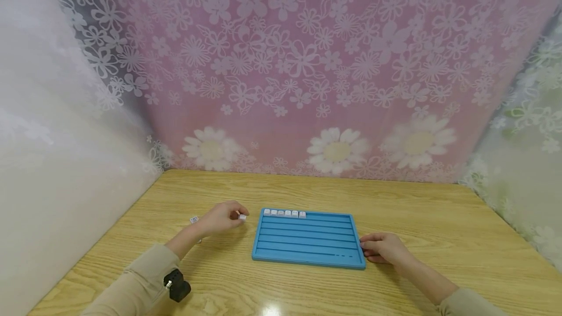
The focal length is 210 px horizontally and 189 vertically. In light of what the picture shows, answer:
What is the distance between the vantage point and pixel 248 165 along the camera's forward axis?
2.330 ft

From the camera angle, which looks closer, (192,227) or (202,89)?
(192,227)

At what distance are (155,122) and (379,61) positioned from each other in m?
0.630

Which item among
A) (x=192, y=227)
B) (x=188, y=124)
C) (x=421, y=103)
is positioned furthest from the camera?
(x=188, y=124)

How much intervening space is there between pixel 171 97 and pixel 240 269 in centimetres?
50.2

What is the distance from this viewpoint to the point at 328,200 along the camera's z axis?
605 millimetres

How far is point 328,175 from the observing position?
27.59 inches

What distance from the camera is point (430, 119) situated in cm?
55.8

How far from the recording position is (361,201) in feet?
1.982

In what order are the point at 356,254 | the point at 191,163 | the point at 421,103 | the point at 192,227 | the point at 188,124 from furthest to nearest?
1. the point at 191,163
2. the point at 188,124
3. the point at 421,103
4. the point at 356,254
5. the point at 192,227

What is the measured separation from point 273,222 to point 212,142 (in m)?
0.330

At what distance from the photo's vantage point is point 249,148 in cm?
65.8

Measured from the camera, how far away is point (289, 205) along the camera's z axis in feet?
1.930

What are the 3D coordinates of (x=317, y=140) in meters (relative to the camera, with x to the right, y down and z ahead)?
(0.124, -0.056, 0.619)

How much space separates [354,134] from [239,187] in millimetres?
387

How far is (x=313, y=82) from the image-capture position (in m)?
0.511

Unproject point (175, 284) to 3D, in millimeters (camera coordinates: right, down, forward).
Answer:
(-162, 229, 345)

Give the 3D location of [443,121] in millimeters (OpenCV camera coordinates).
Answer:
(444, -108, 557)

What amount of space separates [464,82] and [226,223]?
64.7 cm

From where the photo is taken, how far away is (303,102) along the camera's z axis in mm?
548

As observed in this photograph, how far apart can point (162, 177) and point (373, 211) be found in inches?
26.26

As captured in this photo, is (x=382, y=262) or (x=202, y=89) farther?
(x=202, y=89)

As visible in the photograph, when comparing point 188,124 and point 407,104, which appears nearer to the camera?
point 407,104
